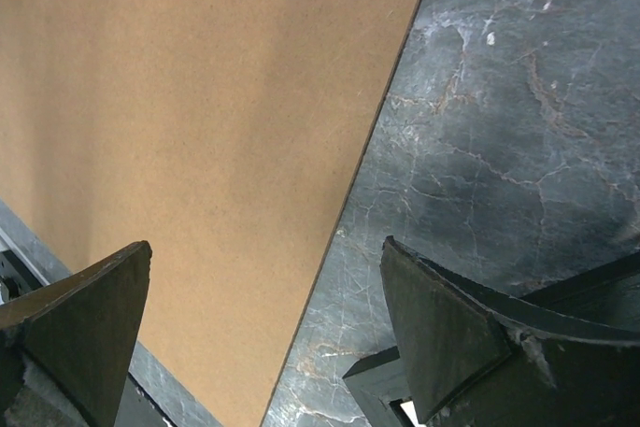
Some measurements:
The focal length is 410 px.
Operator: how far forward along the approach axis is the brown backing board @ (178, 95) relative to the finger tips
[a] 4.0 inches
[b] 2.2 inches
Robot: [a] 4.0 inches
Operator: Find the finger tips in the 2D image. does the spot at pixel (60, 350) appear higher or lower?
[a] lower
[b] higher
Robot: [a] lower
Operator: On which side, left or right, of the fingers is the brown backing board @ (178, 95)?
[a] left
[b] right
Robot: [a] left
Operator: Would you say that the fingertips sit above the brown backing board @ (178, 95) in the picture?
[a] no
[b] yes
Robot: [a] no
